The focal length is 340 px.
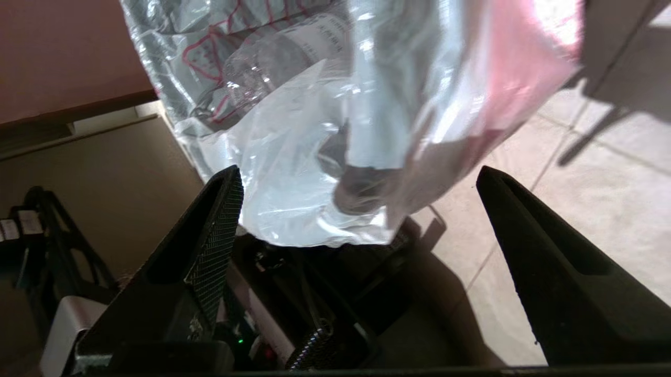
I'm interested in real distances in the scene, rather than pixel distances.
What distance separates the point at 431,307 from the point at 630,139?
0.390 meters

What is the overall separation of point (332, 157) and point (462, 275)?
40.8 centimetres

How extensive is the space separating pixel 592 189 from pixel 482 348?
32.2cm

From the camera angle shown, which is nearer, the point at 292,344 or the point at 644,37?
the point at 644,37

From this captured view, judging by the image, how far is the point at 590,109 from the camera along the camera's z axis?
29.1 centimetres

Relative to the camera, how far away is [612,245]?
0.321 metres

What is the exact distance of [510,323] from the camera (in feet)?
1.492

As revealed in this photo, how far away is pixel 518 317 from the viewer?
440 millimetres

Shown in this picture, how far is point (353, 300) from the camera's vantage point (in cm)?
43.4

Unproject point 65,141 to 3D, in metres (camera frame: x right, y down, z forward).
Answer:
(-0.986, -0.178, 1.216)

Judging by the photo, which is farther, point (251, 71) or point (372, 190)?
point (251, 71)

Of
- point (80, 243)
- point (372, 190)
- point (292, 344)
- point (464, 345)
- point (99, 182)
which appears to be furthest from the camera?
point (99, 182)

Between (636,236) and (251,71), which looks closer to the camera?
(251,71)

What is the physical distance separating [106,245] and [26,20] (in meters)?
0.842

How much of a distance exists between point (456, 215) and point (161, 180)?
1.174 metres

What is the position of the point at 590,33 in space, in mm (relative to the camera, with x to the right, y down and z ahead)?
(205, -127, 268)

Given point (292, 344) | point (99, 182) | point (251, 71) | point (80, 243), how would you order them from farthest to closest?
point (99, 182) > point (80, 243) > point (292, 344) > point (251, 71)

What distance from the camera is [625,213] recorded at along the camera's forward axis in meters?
0.301

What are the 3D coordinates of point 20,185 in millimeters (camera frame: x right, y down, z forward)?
(-1048, -16, 1106)

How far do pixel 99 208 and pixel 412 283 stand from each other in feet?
3.676

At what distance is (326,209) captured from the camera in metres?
0.147

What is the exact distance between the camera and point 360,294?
445mm

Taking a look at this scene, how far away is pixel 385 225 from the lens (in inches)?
5.21
